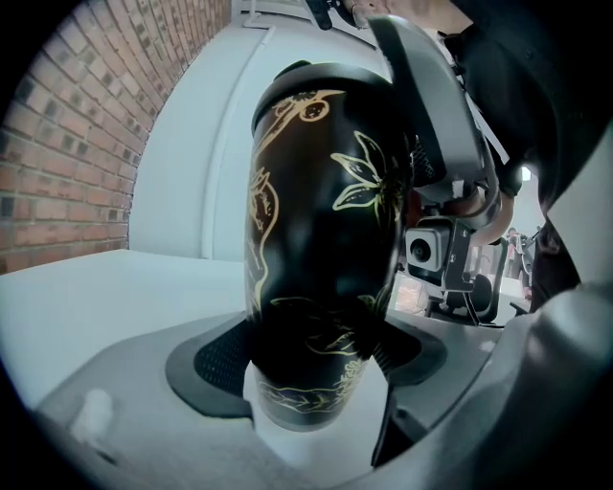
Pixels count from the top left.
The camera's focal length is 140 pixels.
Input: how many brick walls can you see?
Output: there's one brick wall.
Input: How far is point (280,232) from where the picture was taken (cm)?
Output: Around 6.2 centimetres
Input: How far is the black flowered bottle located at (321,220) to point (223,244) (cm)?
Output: Around 55.2 centimetres
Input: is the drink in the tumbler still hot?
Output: can't tell from a photo.
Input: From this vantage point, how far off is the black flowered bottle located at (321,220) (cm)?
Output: Around 5.7 centimetres
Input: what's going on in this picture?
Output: a black tumbler with gold flower line art stands between the gripper's jaws on a white surface, with a brick wall to the left and another gripper-like device with a camera behind it.
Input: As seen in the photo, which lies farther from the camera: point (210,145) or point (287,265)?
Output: Point (210,145)
